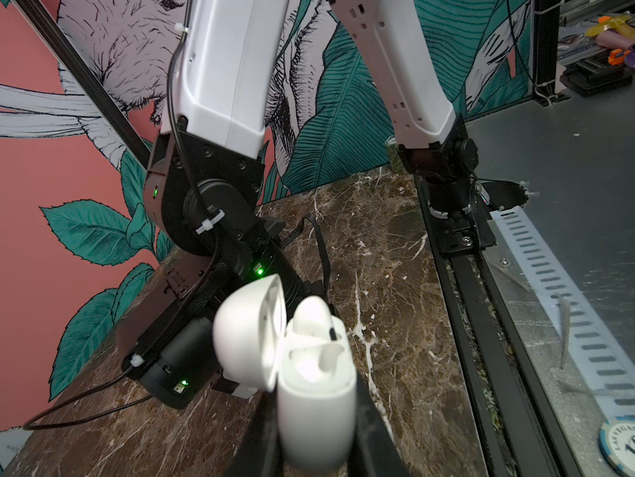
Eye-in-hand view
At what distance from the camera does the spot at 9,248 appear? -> 0.550 m
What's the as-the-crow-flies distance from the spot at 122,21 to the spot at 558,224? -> 0.971 m
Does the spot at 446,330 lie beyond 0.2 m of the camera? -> yes
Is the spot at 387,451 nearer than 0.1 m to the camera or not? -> yes
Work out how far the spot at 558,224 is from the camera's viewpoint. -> 0.360 m
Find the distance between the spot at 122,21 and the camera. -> 0.656 m
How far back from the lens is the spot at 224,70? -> 0.162 m
